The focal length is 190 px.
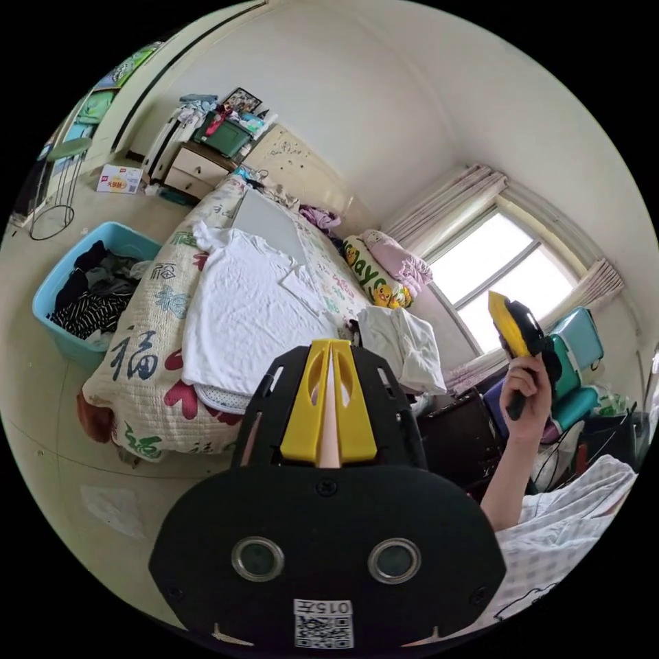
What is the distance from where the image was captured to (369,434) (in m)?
0.066

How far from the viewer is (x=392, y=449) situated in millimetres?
60

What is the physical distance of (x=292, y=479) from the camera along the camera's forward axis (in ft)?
0.155

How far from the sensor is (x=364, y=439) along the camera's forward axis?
0.065 meters

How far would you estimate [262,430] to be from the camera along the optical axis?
66 millimetres

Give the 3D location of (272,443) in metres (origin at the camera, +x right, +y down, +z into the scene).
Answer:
(-0.022, 0.039, 0.062)

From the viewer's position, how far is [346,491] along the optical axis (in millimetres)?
44

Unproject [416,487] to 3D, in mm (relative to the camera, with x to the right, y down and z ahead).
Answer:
(25, 45, 43)

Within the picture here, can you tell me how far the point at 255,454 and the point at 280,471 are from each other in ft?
0.048

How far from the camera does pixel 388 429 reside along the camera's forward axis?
0.067 metres

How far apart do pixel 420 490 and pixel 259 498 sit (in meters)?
0.047

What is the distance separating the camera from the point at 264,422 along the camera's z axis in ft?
0.228

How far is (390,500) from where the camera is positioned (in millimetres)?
41

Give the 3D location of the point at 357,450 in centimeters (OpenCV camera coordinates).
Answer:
(0.9, 4.1, 6.1)
